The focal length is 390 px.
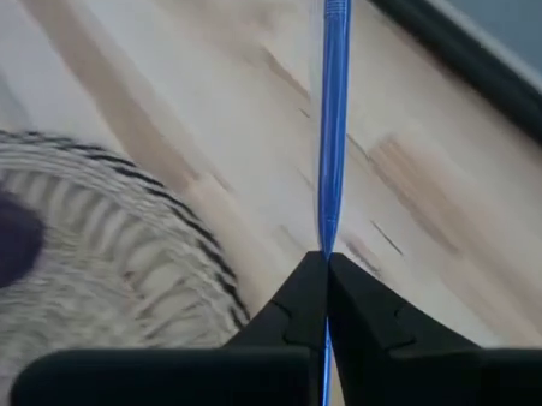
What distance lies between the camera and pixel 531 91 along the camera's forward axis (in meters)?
0.25

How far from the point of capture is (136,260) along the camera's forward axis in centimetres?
24.5

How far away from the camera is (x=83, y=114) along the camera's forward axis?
0.29 m

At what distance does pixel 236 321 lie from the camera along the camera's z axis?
226mm

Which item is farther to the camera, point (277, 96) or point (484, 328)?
point (277, 96)

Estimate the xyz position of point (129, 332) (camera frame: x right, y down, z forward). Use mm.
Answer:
(-82, 75, 230)

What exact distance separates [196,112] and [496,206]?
21.3 centimetres

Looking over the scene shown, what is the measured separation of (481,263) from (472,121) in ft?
0.33

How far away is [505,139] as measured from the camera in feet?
0.83

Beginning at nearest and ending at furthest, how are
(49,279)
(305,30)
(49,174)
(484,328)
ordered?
(484,328)
(49,279)
(49,174)
(305,30)

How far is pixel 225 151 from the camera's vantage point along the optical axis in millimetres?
270

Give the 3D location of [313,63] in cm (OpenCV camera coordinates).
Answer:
(3.2, -10.5, 29.0)

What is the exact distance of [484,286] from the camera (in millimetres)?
224

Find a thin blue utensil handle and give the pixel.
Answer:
(333, 127)

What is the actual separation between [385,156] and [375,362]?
0.698ft

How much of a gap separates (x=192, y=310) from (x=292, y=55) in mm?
196

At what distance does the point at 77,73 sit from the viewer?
0.30 m
